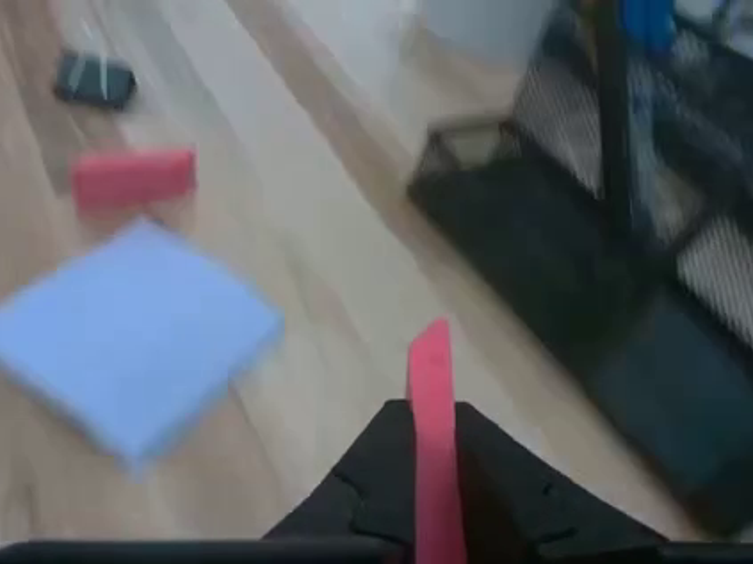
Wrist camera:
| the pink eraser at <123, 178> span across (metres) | 0.022 |
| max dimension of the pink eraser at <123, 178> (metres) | 0.047 |
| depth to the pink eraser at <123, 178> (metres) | 0.232 |
